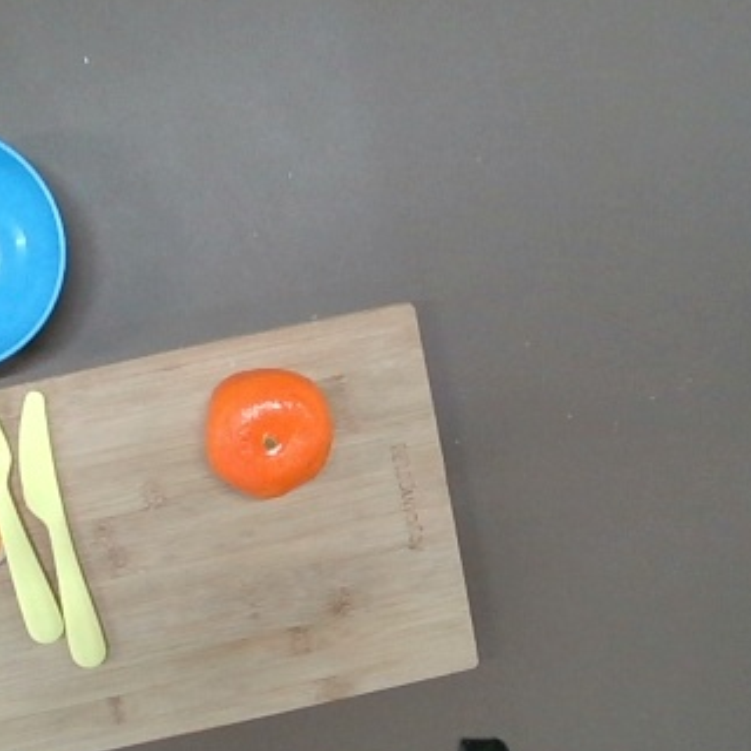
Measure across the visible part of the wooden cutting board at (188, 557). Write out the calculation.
Real size ≈ 23.6 cm
Edges: (145, 359), (225, 723)
Size in pixels = √((225 − 145)² + (723 − 359)²) = 373 px
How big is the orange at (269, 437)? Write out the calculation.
Real size ≈ 7.1 cm
Edges: (269, 369), (269, 496)
Size in pixels = 496 − 369 = 127 px
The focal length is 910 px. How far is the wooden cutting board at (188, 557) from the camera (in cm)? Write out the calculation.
Depth = focal length × real size ÷ size in pixels = 910 × 23.6 ÷ 373 = 57.6 cm
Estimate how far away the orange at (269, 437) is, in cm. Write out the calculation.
Depth = focal length × real size ÷ size in pixels = 910 × 7.1 ÷ 127 = 50.9 cm
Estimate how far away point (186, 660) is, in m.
0.570
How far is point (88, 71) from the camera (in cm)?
53.9
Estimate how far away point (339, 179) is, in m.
0.555
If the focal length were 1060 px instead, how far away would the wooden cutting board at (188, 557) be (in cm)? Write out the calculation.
Depth = focal length × real size ÷ size in pixels = 1060 × 23.6 ÷ 373 = 67.1 cm
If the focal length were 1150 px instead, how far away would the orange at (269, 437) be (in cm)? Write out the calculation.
Depth = focal length × real size ÷ size in pixels = 1150 × 7.1 ÷ 127 = 64.3 cm
